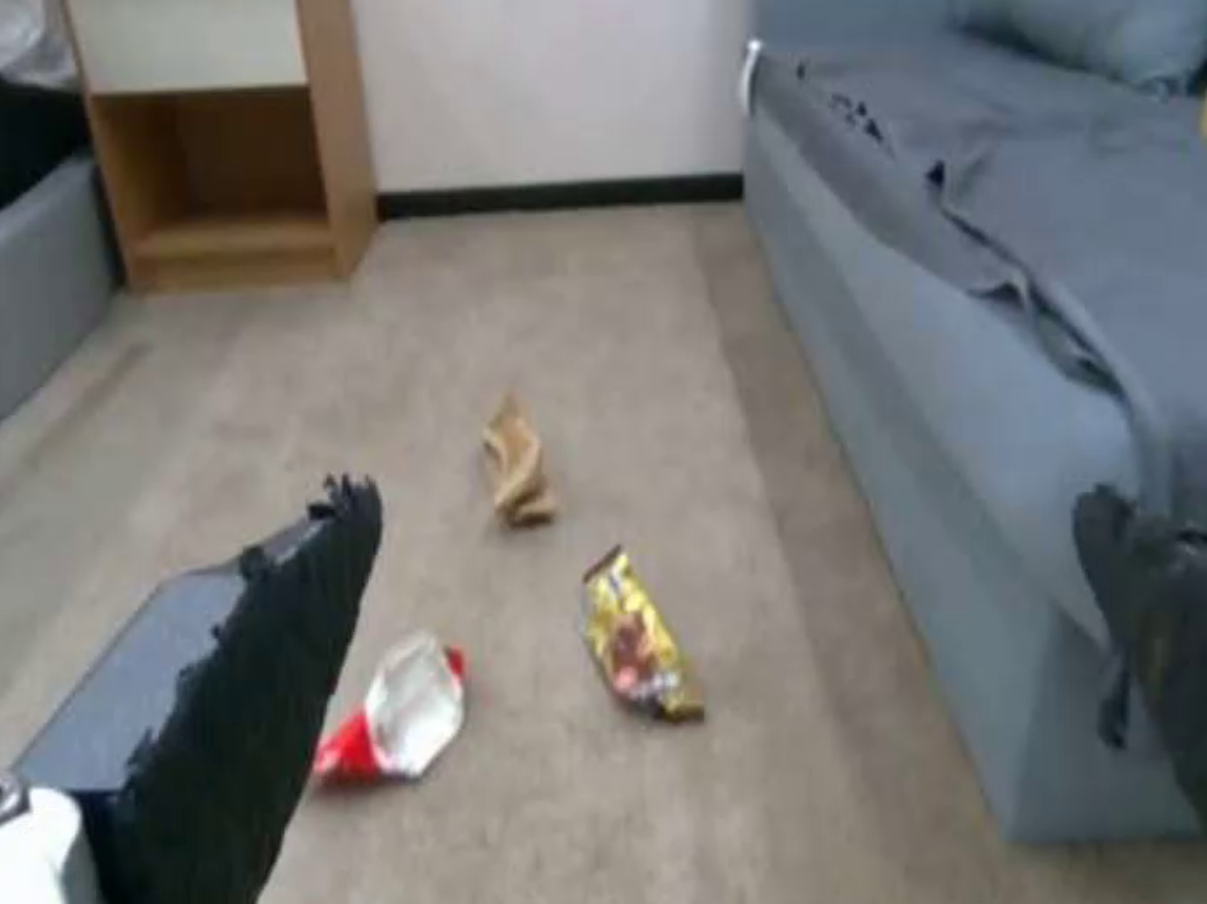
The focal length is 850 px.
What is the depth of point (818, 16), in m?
1.659
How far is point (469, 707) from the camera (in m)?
0.795
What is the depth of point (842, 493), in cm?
104.4
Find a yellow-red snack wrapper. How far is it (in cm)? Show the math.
Pixel: (629, 641)
Endpoints: (599, 666), (667, 628)
Apparent size = sqrt((667 - 599)**2 + (666 - 628)**2) = 78 px
Physical size ~ 7.2 cm
Distance = focal length * physical size / apparent size = 850 * 7.2 / 78 = 78.5 cm
